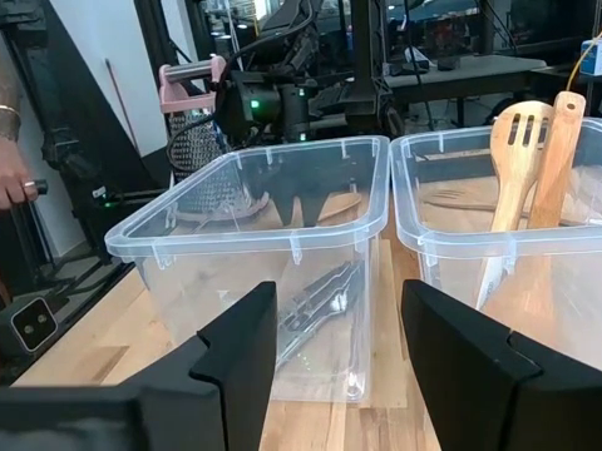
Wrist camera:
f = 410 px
Note to self: check how much farther the spot at pixel 470,300 is from the camera than the spot at pixel 513,372. Give it in inches.
Answer:
5.9 inches
How much is the distance from the spot at pixel 228,288 to the spot at pixel 75,341, in inches?
Answer:
11.7 inches
How far is the spot at pixel 206,254 from the spot at pixel 470,300, in inches?
Answer:
5.6 inches
The spot at pixel 206,254 is how far from the camera, in inches?
Answer:
8.6 inches
At what distance from the camera does the spot at pixel 75,341 appear, in inches?
Answer:
17.1 inches
Distance of the spot at pixel 417,346 from the lens, in inches?
Answer:
3.7 inches
Which one's further back, the spot at pixel 228,288 or the spot at pixel 11,312?
Answer:
the spot at pixel 11,312
Not the pixel distance, the real one: how far is the spot at pixel 11,312 from the spot at pixel 513,372, in inches?
Answer:
18.5 inches
